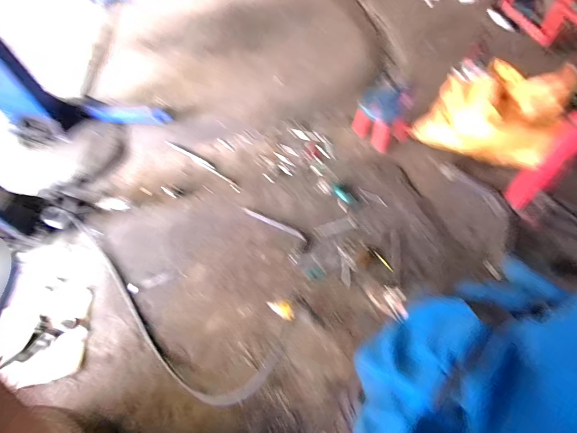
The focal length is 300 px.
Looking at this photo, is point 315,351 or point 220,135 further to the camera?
point 220,135

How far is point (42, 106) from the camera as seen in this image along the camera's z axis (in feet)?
6.992

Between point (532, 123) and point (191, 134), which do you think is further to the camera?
point (191, 134)

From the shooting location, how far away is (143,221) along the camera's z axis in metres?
1.856

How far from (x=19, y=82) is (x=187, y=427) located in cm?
237.4

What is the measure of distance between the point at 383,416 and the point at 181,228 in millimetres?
1561

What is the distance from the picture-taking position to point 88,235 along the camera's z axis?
5.912 feet

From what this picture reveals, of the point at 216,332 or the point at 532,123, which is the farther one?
the point at 532,123

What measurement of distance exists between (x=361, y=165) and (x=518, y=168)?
0.904 m

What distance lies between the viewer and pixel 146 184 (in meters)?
2.112

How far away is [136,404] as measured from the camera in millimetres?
1158

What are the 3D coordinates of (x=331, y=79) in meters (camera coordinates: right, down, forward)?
(0.351, -1.119, 2.476)

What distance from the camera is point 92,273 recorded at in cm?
164.3

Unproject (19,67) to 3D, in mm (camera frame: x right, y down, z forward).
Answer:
(-1847, -1025, 2080)

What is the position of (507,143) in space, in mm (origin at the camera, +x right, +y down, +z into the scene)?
(1332, -443, 1846)

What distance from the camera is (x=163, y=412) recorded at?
46.25 inches

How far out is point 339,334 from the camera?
1.321 metres

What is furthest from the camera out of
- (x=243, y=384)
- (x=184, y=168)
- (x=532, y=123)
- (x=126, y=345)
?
(x=184, y=168)

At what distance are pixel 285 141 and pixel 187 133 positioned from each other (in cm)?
76.0

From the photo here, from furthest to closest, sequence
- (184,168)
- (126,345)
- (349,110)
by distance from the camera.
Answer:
(349,110) → (184,168) → (126,345)

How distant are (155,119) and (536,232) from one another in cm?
255.4

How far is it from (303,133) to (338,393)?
1.733m

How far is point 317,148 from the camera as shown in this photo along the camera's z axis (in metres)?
2.168
